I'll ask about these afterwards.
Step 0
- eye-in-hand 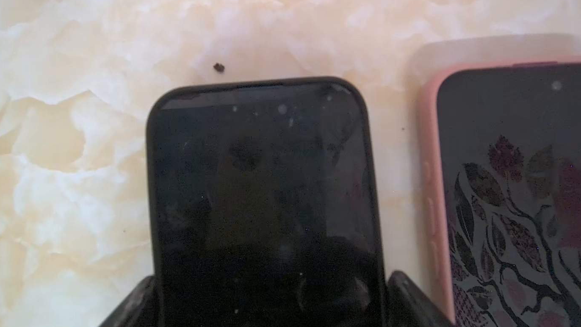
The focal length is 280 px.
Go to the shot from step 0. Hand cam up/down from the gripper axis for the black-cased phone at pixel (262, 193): up
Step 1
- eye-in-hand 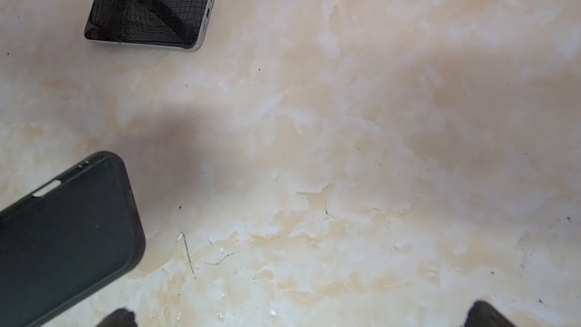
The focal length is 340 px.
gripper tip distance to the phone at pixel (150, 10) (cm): 31.5
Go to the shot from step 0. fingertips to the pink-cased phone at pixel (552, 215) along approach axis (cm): 1.0
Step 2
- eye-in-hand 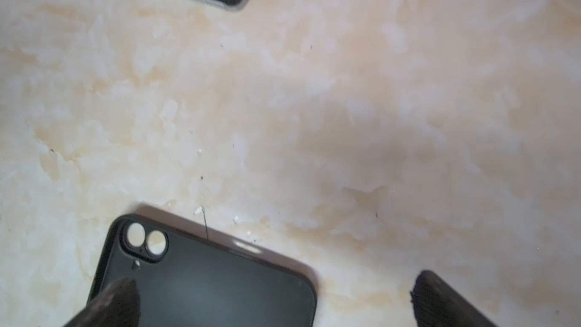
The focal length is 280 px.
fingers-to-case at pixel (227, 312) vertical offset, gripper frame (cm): 9.6 down
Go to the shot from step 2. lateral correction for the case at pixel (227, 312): left
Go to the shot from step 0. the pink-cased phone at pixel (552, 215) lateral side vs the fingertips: right
